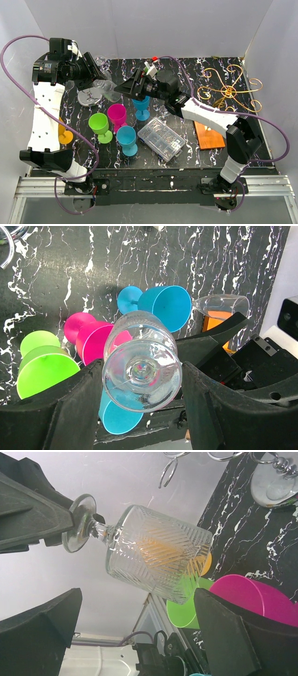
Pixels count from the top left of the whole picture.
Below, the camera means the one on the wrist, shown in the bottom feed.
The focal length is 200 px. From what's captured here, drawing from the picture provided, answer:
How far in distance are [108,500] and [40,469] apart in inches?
13.71

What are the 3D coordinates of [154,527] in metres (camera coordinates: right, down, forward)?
(0.004, -0.028, 0.153)

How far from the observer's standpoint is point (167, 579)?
0.488 feet

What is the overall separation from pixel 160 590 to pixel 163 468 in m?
0.506

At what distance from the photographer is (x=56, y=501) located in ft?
0.701

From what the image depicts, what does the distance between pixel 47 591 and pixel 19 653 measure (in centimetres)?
66.2

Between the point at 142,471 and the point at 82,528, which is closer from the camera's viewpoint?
the point at 82,528

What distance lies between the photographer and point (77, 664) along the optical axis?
0.380 meters

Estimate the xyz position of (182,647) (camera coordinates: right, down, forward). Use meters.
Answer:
(0.089, 0.221, 0.534)

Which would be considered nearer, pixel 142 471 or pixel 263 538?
pixel 263 538

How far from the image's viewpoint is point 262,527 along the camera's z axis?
407 millimetres

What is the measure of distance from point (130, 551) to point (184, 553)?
3.9 centimetres

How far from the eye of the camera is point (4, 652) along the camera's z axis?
0.204ft

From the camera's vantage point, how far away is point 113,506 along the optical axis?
1.916ft

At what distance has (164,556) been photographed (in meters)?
0.147

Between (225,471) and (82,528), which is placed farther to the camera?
(225,471)

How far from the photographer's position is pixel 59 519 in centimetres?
15.2
